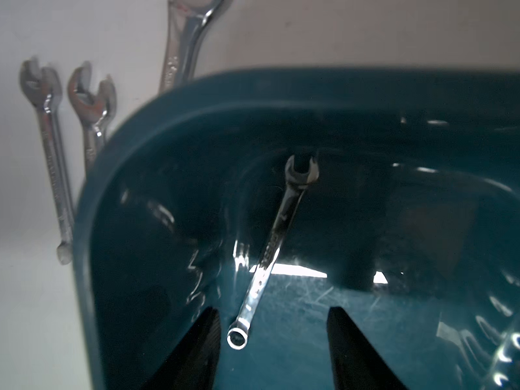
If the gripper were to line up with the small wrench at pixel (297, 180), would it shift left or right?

Right.

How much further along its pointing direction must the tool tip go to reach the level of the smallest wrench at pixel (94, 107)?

6.6 centimeters.

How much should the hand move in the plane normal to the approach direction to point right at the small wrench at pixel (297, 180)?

Right by 1.1 centimeters, up by 4.8 centimeters.

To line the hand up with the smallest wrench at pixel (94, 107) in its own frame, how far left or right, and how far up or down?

Left by 10.1 centimeters, up by 7.3 centimeters.

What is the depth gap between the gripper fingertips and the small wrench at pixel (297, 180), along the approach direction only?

2.9 centimeters.

